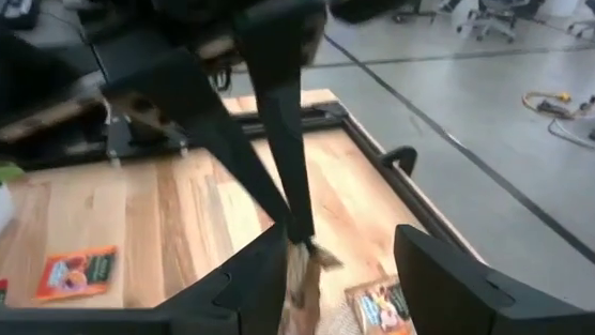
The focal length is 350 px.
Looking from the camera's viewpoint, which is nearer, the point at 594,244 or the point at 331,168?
the point at 331,168

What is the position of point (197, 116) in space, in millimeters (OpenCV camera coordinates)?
(-33, -17, 116)

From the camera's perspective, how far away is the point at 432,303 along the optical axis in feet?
0.260

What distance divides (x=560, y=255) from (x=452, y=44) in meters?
3.005

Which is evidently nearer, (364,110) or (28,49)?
(28,49)

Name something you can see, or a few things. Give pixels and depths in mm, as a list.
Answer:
- sachet (380,307): 379 mm

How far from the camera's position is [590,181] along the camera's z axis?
2074mm

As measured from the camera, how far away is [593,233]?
5.661 feet

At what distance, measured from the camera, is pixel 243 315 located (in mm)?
61

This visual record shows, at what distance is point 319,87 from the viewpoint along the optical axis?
2.854 metres

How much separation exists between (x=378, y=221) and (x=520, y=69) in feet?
12.547

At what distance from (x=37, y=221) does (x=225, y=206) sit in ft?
0.803

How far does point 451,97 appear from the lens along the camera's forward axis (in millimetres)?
2875

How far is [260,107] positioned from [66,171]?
21.83 inches

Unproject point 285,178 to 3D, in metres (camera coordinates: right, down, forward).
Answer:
(-0.004, 0.004, 0.125)

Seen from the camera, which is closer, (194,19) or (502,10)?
(194,19)

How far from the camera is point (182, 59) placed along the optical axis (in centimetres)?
10.9

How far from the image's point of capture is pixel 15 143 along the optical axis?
0.442ft
